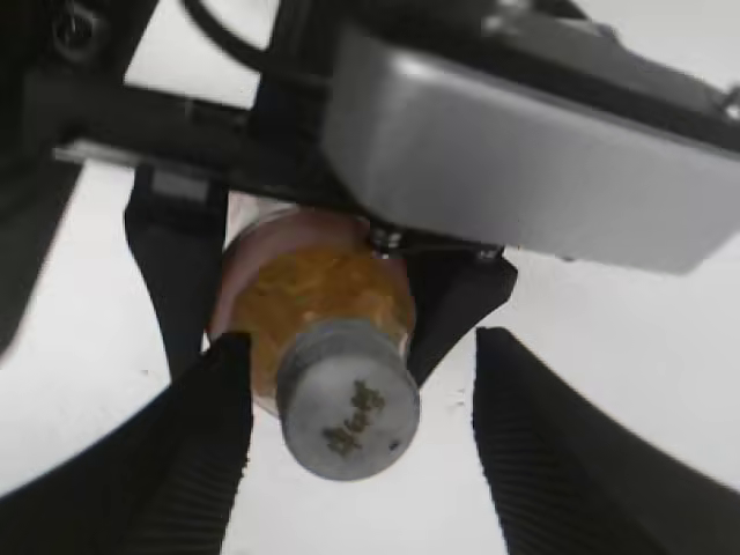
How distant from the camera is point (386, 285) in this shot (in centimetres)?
14.9

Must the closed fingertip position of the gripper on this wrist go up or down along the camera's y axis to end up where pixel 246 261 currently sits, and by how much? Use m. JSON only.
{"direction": "up", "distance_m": 0.024}

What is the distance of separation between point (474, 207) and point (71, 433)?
1.076 ft

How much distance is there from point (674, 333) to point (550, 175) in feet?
1.252

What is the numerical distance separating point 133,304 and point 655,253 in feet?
0.939

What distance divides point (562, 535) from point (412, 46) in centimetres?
6.5

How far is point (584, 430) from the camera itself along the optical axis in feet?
0.265

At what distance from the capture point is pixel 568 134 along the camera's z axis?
74 millimetres

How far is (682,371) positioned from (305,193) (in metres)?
0.378

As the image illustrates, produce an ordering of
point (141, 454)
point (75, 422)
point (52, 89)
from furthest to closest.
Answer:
point (75, 422) → point (52, 89) → point (141, 454)

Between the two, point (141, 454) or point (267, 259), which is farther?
point (267, 259)

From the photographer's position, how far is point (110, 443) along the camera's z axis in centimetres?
7.8

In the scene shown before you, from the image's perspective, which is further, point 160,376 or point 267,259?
point 160,376

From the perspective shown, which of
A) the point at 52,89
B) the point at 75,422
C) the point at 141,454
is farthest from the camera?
the point at 75,422

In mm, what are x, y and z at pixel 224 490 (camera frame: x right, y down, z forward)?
(-26, 41, 99)

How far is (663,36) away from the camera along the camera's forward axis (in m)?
0.338

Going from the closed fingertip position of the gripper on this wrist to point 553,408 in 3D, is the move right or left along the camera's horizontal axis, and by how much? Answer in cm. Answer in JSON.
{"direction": "right", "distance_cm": 2.8}

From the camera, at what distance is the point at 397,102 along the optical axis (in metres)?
0.070

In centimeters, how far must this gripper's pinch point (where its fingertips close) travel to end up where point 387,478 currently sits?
29.2

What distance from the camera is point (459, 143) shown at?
7.3 centimetres

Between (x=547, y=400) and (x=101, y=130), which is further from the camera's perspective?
(x=101, y=130)

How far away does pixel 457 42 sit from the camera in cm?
7.0

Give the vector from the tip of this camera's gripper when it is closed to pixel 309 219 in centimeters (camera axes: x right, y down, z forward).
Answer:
(-1.6, -3.6, 3.4)

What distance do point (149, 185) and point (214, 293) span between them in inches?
1.26

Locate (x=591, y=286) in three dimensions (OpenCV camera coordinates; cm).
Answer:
(14.4, 2.0, 37.8)

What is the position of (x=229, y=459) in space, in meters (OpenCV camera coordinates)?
(-0.025, 0.036, 0.100)

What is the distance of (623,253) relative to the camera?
3.52 inches
